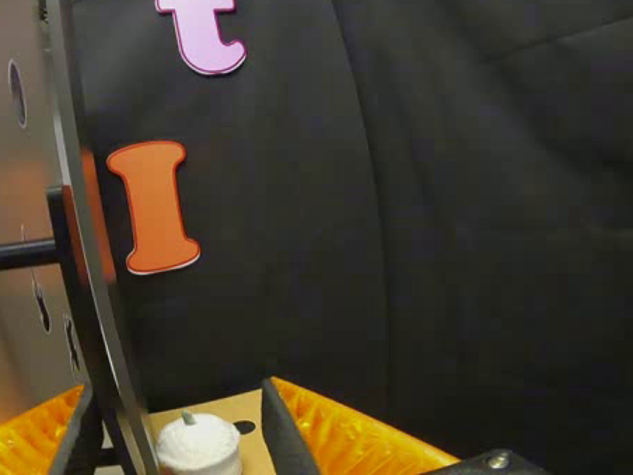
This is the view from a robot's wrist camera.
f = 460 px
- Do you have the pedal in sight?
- No
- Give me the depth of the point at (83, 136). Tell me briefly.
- The point at (83, 136) lies at roughly 35.9 cm from the camera.
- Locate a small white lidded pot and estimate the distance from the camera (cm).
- (198, 454), 44.8 cm
